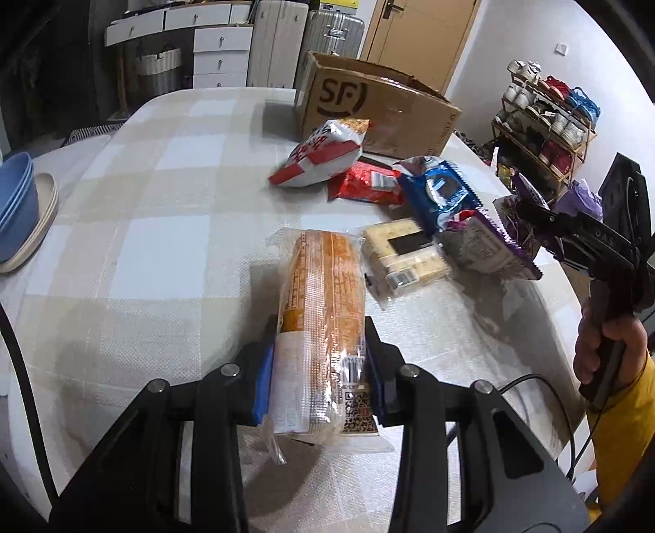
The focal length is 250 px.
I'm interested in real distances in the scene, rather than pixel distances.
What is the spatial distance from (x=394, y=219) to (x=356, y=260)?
142 millimetres

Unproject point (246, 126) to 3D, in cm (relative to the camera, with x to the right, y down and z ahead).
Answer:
(-11.0, -19.5, 31.7)

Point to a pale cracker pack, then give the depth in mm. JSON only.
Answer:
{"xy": [405, 254], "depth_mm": 203}

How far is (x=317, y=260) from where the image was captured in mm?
120

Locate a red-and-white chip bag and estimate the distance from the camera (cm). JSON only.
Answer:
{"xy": [322, 155], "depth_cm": 21.2}

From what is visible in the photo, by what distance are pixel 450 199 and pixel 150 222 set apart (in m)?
0.282

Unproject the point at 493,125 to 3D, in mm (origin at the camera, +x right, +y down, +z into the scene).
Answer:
(1416, -1105, 1479)

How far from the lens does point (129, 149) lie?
0.238 meters

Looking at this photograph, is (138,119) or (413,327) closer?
(413,327)

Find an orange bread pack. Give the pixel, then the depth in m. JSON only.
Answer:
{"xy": [321, 312], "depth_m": 0.102}

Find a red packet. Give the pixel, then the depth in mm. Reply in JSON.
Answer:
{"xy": [368, 183], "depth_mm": 243}

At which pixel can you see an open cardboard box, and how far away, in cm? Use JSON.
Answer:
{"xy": [380, 110], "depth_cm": 26.3}

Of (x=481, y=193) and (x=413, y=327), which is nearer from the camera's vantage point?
(x=413, y=327)

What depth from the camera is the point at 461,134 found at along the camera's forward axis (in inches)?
78.64

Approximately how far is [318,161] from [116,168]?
0.243 meters

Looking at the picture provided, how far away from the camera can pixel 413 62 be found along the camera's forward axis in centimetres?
180.2

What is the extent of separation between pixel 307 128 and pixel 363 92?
85 mm

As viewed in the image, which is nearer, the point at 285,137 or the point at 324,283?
the point at 324,283

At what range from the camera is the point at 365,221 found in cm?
23.7

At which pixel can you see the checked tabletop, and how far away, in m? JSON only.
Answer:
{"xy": [134, 229], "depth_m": 0.172}

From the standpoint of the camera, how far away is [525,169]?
136.2cm

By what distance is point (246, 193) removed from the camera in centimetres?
22.6

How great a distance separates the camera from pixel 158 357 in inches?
4.79
